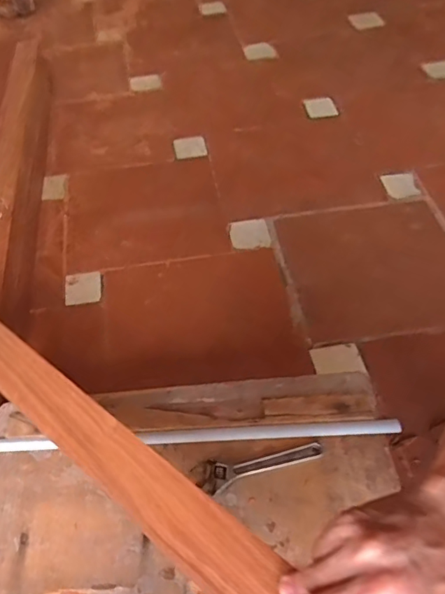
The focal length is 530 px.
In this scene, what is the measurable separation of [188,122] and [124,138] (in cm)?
14.4

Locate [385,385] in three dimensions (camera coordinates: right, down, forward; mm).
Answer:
(220, 126, 740)

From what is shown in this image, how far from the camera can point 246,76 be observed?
135.0cm

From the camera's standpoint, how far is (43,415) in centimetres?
48.3

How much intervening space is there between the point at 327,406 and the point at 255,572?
25.8 cm

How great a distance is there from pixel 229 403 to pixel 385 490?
0.597ft

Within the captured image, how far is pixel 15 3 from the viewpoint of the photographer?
154.3cm

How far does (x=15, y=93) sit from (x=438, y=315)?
0.914 meters

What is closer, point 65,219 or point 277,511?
point 277,511

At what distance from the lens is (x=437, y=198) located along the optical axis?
1071 mm

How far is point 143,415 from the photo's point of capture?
1.864 feet

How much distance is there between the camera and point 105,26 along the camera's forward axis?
1.596 meters

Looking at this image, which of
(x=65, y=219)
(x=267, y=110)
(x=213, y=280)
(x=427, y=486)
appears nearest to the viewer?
(x=427, y=486)

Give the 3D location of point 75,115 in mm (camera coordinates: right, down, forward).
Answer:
(-347, -414, 1263)

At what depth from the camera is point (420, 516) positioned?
0.311 meters

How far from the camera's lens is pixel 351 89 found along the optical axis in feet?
4.349

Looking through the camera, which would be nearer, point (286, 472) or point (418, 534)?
point (418, 534)

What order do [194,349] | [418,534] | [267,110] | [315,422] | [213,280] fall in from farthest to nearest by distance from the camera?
[267,110], [213,280], [194,349], [315,422], [418,534]

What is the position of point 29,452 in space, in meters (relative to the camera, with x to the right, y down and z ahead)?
(-0.213, 0.171, 0.544)

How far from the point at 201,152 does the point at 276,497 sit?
82.5 centimetres

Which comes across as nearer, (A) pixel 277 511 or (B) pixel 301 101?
(A) pixel 277 511

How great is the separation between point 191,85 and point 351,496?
107.7 centimetres

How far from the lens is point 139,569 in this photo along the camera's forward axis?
0.464m
